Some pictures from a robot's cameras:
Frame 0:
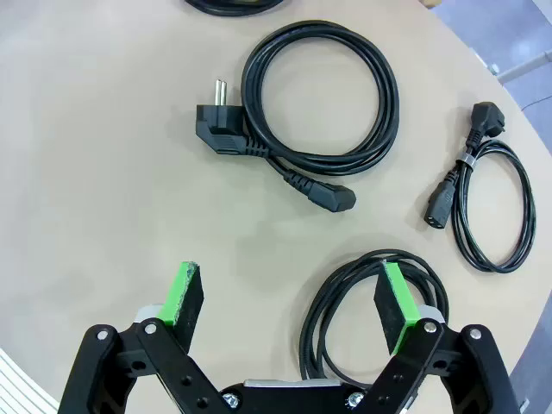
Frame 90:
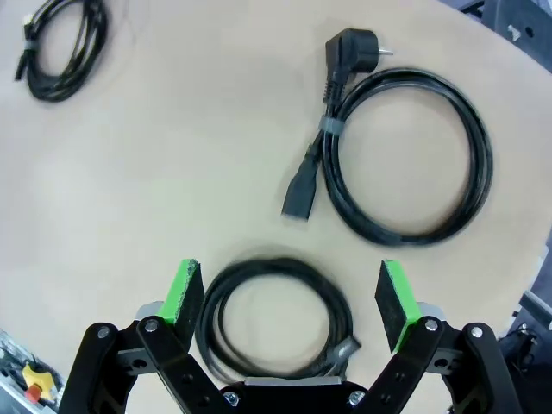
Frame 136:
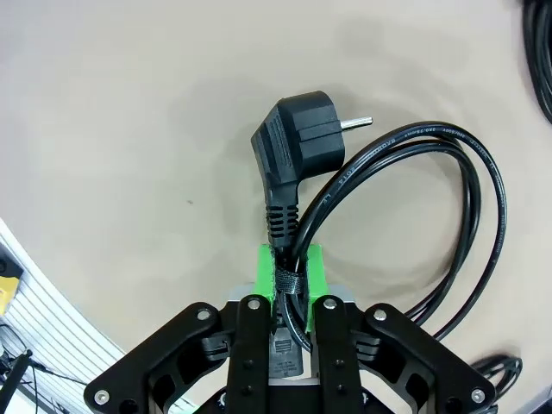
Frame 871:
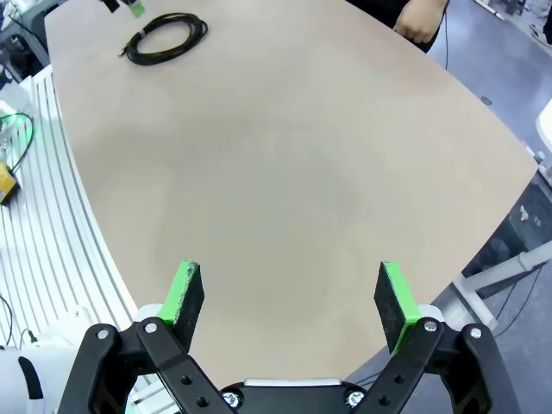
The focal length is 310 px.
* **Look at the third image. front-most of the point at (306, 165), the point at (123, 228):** the point at (306, 165)
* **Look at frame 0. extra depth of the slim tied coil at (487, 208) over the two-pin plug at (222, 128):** 71mm
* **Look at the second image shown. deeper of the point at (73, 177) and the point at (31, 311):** the point at (31, 311)
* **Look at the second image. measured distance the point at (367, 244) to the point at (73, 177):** 307mm
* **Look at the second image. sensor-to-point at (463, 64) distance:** 226mm
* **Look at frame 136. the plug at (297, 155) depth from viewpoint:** 121mm
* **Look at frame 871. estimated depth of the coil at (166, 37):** 511mm
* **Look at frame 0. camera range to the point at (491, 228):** 292mm
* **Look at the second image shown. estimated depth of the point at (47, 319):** 333mm
